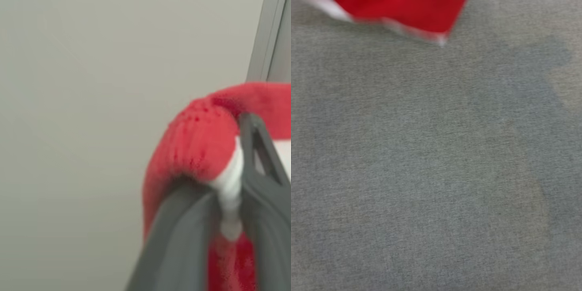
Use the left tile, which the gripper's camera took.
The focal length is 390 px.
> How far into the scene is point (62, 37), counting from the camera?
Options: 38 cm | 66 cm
38 cm
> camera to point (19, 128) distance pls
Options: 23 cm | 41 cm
41 cm
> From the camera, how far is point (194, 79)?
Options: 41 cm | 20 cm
41 cm
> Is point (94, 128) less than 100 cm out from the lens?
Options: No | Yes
Yes
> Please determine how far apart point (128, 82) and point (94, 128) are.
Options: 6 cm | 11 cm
6 cm
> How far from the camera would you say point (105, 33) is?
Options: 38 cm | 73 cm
38 cm
